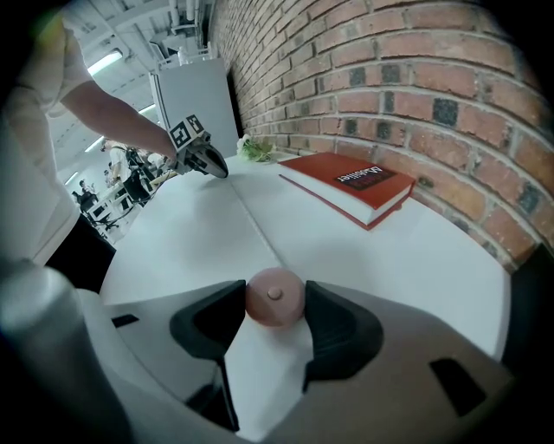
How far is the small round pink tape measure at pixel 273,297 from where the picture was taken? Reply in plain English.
8.8 cm from the camera.
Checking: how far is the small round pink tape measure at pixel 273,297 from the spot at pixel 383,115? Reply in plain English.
About 34.6 cm.
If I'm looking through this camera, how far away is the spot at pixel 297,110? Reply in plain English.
That's 37.7 cm.
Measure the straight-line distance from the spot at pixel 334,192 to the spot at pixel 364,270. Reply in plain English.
11.2 cm or so.
